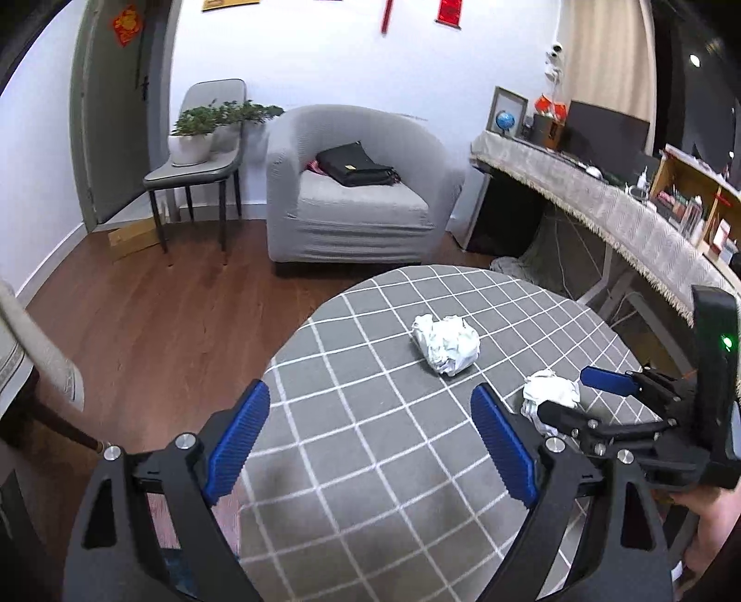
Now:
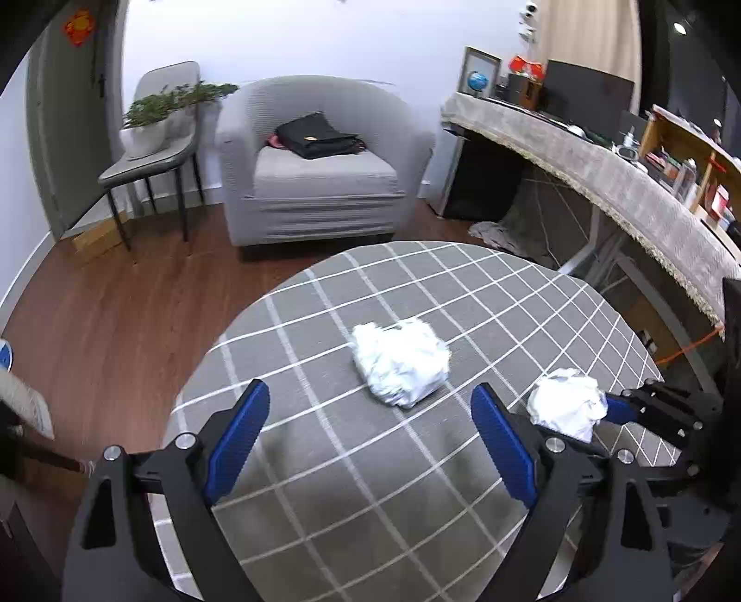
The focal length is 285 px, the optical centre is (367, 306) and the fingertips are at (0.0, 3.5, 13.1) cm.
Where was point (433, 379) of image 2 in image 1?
[470, 354]
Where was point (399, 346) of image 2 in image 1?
[447, 331]
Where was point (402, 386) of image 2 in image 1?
[449, 357]
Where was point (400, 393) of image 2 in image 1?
[447, 363]
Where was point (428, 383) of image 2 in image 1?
[466, 357]
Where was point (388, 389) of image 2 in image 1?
[439, 359]
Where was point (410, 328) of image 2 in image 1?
[453, 320]
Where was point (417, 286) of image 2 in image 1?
[454, 298]
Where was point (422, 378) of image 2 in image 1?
[462, 353]
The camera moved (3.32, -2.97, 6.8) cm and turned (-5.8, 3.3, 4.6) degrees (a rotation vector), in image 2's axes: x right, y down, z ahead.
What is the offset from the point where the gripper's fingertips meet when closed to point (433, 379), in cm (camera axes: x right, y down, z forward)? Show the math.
Match in image 1: (470, 354)
Lens distortion: small
Corrected for the turn = (470, 354) rotated by (5.8, -3.3, -4.6) degrees = (453, 317)
Parallax in y = 317 - 379 = -62 px
Pixels from centre = 317 - 306 = 11 px
Depth = (focal length · move down - pixels from centre · move ahead) / parallax = (285 · (-2.97) - 11 · 6.8) / (-62) = (-846.45 - 74.8) / (-62) = -921.25 / (-62) = 14.9 cm
Right of the camera ≈ 3.6 cm
Down from the camera ≈ 4.0 cm
Offset = (right, down, depth) - fingertips = (3.6, 4.0, 14.9) - (0.0, 3.5, 13.1) = (3.6, 0.5, 1.8) cm
Between the fingers? no
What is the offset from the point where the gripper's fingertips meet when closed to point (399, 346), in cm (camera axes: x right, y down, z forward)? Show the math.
Match in image 1: (447, 331)
Lens distortion: small
Corrected for the turn = (447, 331) rotated by (5.8, -3.3, -4.6) degrees = (430, 296)
Parallax in y = 296 - 346 = -50 px
Pixels from centre = 296 - 306 = -10 px
Depth = (focal length · move down - pixels from centre · move ahead) / parallax = (285 · (-2.97) - (-10) · 6.8) / (-50) = (-846.45 - (-68)) / (-50) = -778.45 / (-50) = 15.6 cm
Right of the camera = (x - centre x) · depth / focal length = (399 - 367) · 15.6 / 285 = 1.8 cm
Down from the camera = (y - centre y) · depth / focal length = (346 - 306) · 15.6 / 285 = 2.2 cm
Offset = (right, down, depth) - fingertips = (1.8, 2.2, 15.6) - (0.0, 3.5, 13.1) = (1.8, -1.3, 2.5) cm
Between the fingers? no
